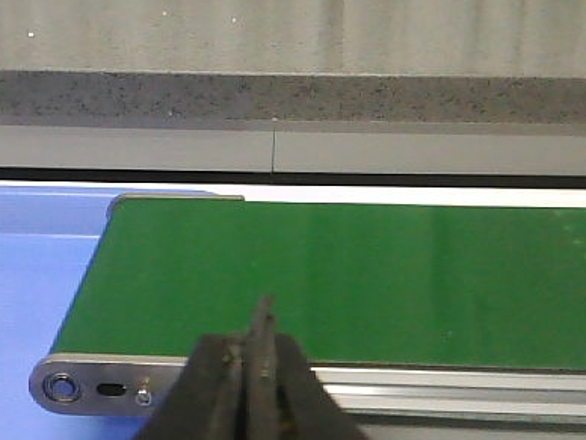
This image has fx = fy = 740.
What depth does the camera see the point at column 331, row 292 at?
A) 59.9 cm
B) 35.2 cm
Answer: B)
The point at column 544, row 92 — depth?
A) 59.9 cm
B) 87.1 cm
Answer: A)
camera to the point at column 263, row 150 distance pls
A) 28.9 cm
B) 62.3 cm
Answer: B)
Tell me: the point at column 163, row 387 or the point at column 162, row 67, which is nearer the camera?
A) the point at column 163, row 387
B) the point at column 162, row 67
Answer: A)
Any idea how far the point at column 183, row 53 is from the point at column 331, row 292?
A) 9.5 cm
B) 5.0 cm
C) 34.2 cm
D) 18.0 cm
Answer: C)
For the point at column 183, row 53 and the point at column 367, row 381, which is farther from the camera?
A) the point at column 183, row 53
B) the point at column 367, row 381
Answer: A)
